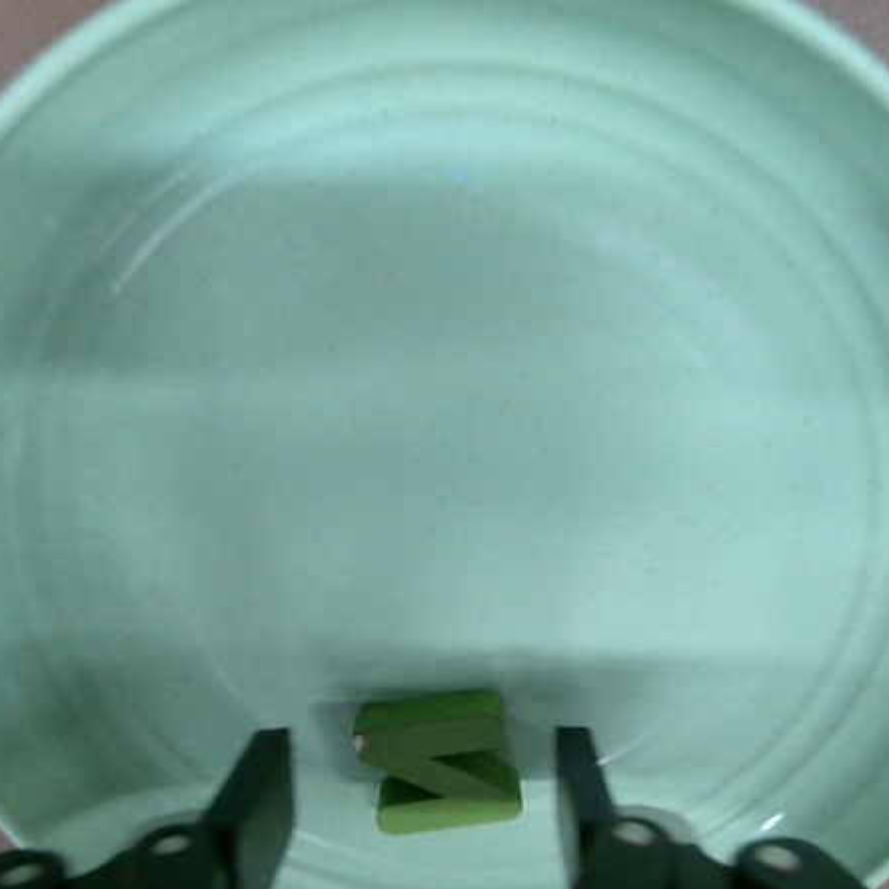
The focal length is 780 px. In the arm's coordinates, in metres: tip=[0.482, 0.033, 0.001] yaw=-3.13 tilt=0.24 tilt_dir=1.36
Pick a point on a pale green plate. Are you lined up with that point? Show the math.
Pale green plate: pixel (580, 358)
Going straight down, the gripper lands at: (421, 764)
Error right in the picture ≈ 0.031 m
Error up in the picture ≈ 0.086 m
Picture right, in the arm's axes = (cos(yaw), sin(yaw)) = (cos(-3.13), sin(-3.13)) = (-1.000, -0.012)
Picture up, in the arm's axes = (-sin(yaw), cos(yaw)) = (0.012, -1.000)
Move = error right × picture right + error up × picture up = 0.031 × (-1.000, -0.012) + 0.086 × (0.012, -1.000) = (-0.030, -0.086) m
Target = tip + move = (0.482, 0.033) + (-0.030, -0.086) = (0.452, -0.053) m
Length of the move = √((-0.030)² + (-0.086)²) = 0.091 m
Lined up (within 0.02 m)? 0.091 ≥ 0.02, so no
